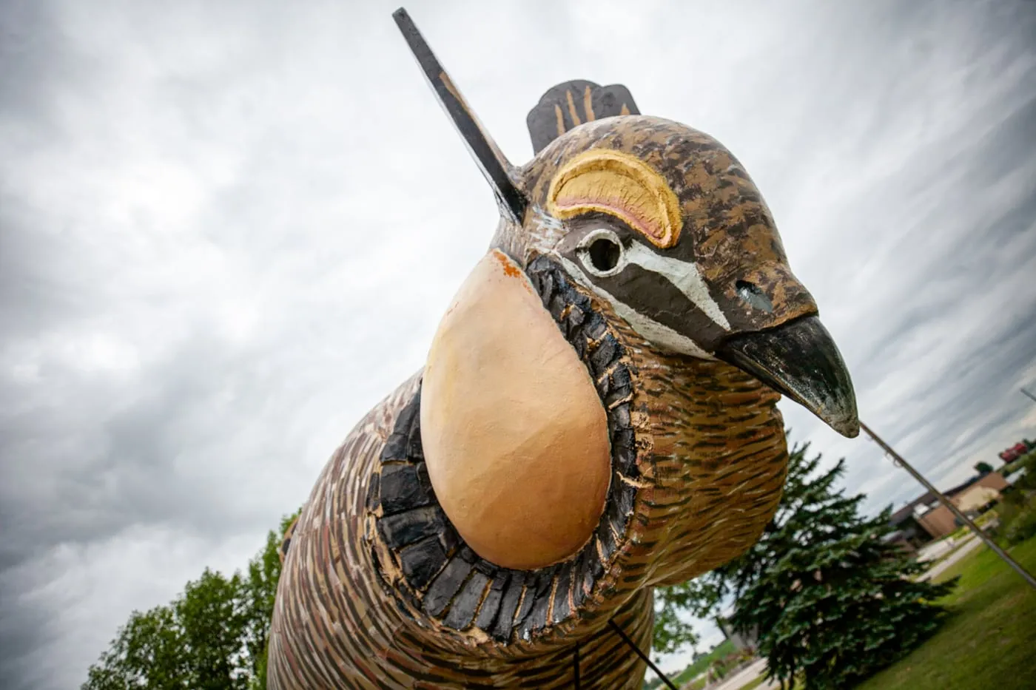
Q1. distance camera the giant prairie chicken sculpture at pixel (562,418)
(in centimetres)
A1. Around 171.9 centimetres.

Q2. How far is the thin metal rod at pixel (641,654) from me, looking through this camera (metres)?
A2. Around 2.672 metres.

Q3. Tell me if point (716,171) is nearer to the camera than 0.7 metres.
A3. No.

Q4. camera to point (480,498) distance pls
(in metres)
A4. Around 1.811 metres.

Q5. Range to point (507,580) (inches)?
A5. Around 78.1 inches.

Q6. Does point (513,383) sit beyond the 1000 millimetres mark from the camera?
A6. Yes.

